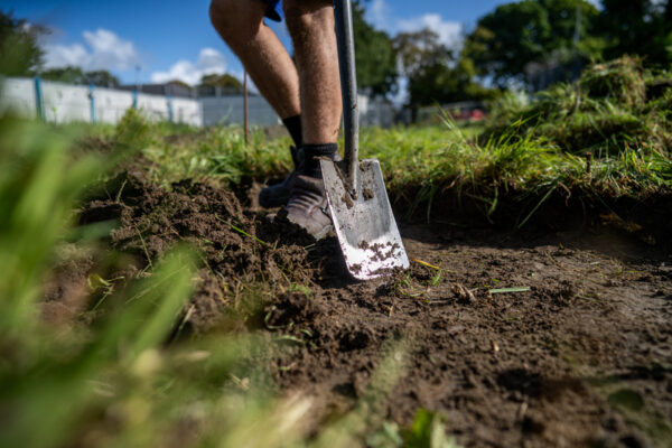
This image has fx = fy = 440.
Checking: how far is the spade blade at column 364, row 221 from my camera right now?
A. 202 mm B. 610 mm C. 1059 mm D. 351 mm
C
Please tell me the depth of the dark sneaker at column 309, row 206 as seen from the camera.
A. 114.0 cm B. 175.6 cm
A
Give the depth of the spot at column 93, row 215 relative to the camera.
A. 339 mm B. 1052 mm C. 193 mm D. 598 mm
B
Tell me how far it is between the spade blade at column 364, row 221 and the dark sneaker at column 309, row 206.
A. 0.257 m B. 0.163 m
B
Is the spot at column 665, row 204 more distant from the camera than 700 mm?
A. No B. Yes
B
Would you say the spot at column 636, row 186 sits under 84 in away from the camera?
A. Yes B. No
A
